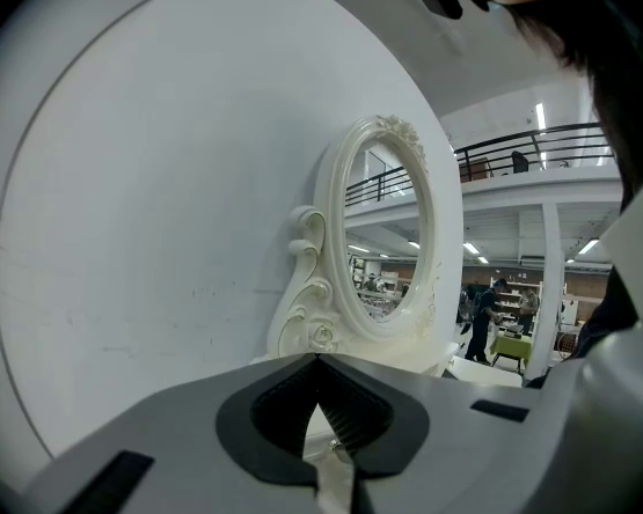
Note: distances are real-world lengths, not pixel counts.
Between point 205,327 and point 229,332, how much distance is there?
0.045 meters

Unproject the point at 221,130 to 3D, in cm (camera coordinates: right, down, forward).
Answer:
(-18.9, -24.6, 26.8)

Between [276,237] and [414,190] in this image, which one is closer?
[276,237]

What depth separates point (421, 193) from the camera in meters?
0.600

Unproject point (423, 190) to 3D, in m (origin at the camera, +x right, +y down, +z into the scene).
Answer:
(0.383, -0.255, 0.585)

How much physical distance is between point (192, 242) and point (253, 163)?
7.20 inches

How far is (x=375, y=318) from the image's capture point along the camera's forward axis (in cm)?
45.9

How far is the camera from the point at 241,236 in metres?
0.296

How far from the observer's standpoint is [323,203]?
0.321 m

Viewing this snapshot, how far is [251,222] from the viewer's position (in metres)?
0.305

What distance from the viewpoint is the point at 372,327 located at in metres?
0.392

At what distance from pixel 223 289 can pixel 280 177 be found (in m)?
0.243

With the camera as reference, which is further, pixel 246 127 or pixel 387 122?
pixel 387 122

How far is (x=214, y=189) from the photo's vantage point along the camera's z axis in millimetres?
270

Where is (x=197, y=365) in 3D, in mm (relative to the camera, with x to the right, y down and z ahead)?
(-224, 193, 240)

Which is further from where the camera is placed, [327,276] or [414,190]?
[414,190]

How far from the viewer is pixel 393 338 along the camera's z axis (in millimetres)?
443

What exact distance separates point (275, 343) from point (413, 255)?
571 millimetres

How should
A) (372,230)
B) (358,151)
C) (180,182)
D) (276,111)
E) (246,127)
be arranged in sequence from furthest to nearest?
(372,230), (358,151), (276,111), (246,127), (180,182)

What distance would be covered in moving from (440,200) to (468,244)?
15.536 ft

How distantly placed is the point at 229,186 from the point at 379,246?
42.0 centimetres

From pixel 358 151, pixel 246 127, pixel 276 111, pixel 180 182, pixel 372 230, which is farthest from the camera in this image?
pixel 372 230

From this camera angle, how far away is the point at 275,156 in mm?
326
